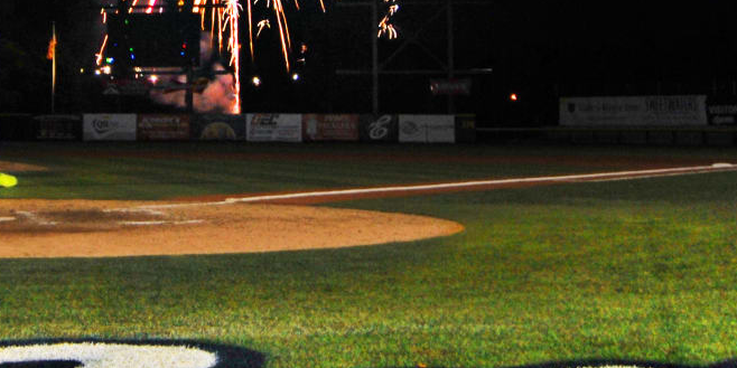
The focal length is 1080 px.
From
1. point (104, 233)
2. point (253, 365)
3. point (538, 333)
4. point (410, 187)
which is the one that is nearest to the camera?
point (253, 365)

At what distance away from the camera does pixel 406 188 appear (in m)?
17.1

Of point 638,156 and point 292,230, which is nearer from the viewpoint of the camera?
point 292,230

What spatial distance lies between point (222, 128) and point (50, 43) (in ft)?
33.0

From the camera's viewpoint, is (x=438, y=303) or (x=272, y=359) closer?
(x=272, y=359)

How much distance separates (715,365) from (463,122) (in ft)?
121

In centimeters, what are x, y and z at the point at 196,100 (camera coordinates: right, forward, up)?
(-660, 4068, 321)

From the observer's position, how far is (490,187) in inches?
674

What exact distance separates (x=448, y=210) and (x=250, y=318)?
25.2ft

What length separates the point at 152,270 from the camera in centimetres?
683

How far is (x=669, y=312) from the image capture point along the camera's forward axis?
211 inches

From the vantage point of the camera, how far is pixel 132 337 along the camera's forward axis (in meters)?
4.54

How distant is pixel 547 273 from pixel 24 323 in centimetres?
328

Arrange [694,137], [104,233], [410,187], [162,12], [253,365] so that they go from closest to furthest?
[253,365], [104,233], [410,187], [162,12], [694,137]

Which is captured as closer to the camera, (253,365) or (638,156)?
(253,365)

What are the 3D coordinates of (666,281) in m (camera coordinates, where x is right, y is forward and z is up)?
(1.72, 6.48, -0.55)

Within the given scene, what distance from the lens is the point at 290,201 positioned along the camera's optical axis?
14.1m

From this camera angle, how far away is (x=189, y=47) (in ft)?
93.6

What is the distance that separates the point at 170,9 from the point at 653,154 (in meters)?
14.5

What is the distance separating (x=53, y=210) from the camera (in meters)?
11.6

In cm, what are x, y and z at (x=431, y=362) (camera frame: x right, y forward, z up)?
(23, 416, -67)

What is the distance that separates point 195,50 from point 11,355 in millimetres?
25103

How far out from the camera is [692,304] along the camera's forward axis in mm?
5633
